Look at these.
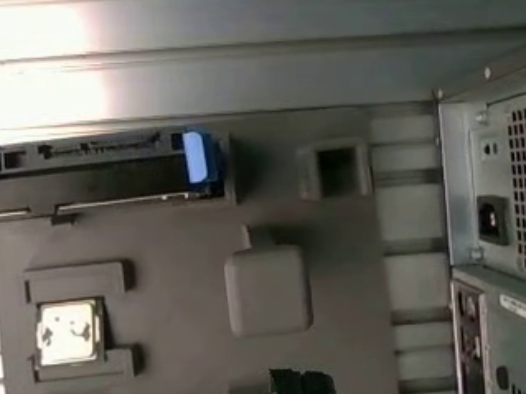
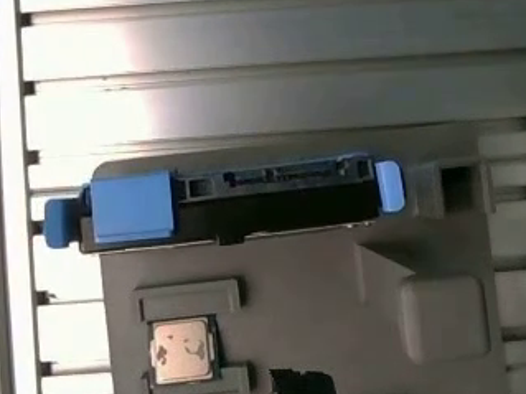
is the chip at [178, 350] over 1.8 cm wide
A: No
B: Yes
B: Yes
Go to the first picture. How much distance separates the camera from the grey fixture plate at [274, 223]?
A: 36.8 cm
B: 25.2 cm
A: 36.8 cm
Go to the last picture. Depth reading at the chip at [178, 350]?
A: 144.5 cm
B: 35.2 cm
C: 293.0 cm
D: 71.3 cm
B: 35.2 cm
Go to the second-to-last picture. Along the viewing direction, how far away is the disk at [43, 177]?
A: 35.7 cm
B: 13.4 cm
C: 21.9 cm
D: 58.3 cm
C: 21.9 cm
